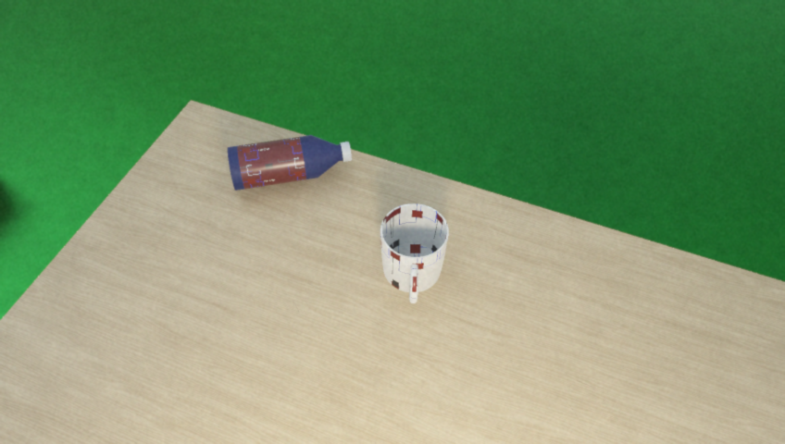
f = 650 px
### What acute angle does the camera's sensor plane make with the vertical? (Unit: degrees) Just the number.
53

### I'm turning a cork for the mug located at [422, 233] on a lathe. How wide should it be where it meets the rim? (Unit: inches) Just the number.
3.4

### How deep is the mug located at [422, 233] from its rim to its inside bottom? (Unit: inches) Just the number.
3.4

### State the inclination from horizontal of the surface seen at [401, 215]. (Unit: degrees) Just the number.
89

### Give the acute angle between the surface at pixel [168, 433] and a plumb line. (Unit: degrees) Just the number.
90

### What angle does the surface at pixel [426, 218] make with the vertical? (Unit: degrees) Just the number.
1

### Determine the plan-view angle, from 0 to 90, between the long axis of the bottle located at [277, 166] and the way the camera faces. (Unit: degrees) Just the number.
77

